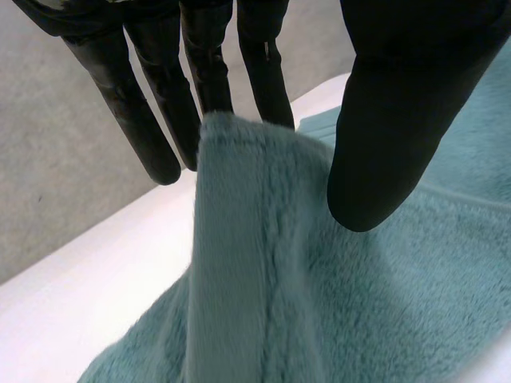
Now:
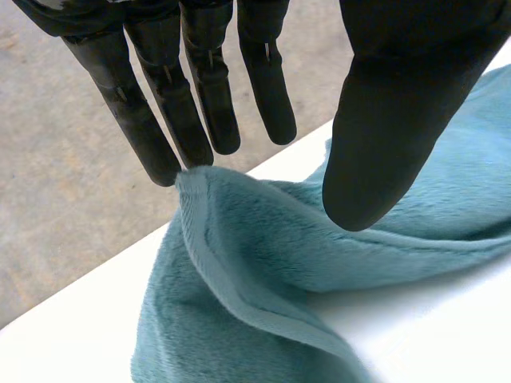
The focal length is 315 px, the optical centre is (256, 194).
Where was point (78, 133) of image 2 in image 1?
out of view
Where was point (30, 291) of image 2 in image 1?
out of view
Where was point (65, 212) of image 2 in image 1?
out of view
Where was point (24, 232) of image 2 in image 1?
out of view
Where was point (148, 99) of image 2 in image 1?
[54, 107]
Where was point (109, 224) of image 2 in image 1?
[12, 240]
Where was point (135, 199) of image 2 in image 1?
[42, 212]
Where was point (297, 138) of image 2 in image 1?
hidden
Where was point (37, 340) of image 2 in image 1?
out of view
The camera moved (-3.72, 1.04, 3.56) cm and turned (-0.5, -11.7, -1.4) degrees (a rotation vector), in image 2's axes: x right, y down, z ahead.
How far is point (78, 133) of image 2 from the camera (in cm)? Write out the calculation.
Match in image 1: out of view, so can't triangulate
Estimated depth ≈ 57.7 cm
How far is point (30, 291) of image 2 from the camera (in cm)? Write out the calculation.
Match in image 1: out of view, so can't triangulate
Estimated depth ≈ 57.6 cm
